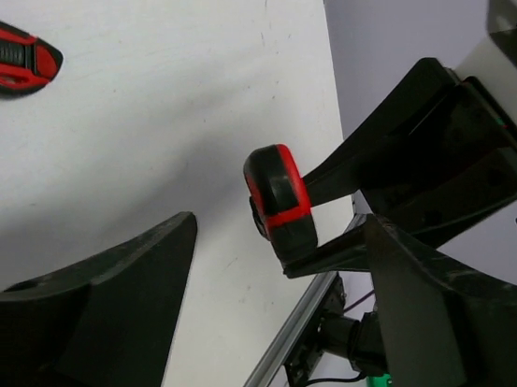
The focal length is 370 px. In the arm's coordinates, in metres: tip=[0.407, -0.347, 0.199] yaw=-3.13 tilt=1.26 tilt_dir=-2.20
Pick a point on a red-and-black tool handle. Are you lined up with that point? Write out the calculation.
Red-and-black tool handle: pixel (279, 200)
Spot straight below the gripper: (42, 204)
Gap right in the image: about -0.029 m (measured parallel to the ground, though from here the point appears right of the landing spot)
Gap up in the image: about 0.011 m
Image right, in the arm's axes = (cos(yaw), sin(yaw)) = (cos(-3.13), sin(-3.13)) = (-1.000, -0.012)
Image up, in the arm's axes = (-sin(yaw), cos(yaw)) = (0.012, -1.000)
Move = gap right * image right + gap up * image up = -0.029 * (-1.000, -0.012) + 0.011 * (0.012, -1.000) = (0.029, -0.011) m
Goal = tip + move = (0.407, -0.347) + (0.029, -0.011) = (0.436, -0.358) m
Length of the move = sqrt(0.029^2 + (-0.011)^2) = 0.031 m
Lined up (within 0.02 m)? 0.031 >= 0.02, so no
